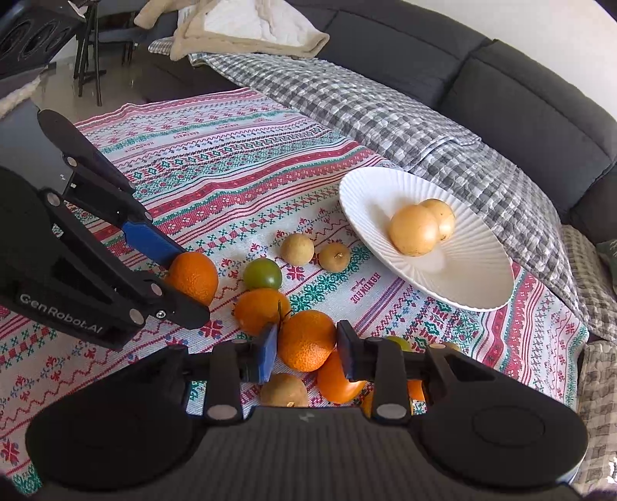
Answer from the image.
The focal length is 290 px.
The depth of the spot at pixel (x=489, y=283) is 249mm.
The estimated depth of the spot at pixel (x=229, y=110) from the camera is 444mm.
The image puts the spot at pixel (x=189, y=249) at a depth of 209mm.
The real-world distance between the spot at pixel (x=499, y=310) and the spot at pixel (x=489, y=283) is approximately 44mm.
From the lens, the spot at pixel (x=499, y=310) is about 261mm away.
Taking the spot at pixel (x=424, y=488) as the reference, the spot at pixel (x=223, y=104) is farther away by 426mm.
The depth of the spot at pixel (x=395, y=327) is 218mm.
